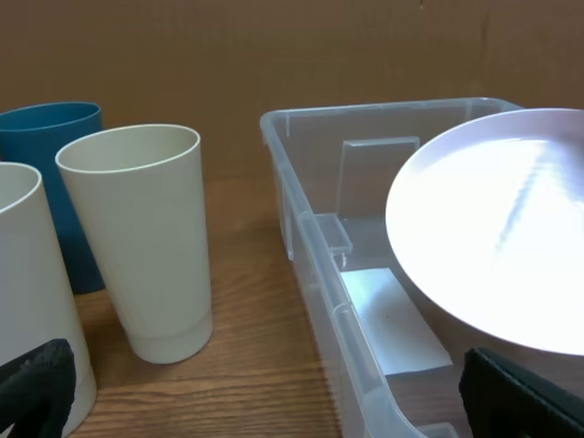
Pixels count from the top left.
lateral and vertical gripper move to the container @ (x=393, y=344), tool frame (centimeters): 9 right, then 14 down
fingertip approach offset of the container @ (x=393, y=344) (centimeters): 15
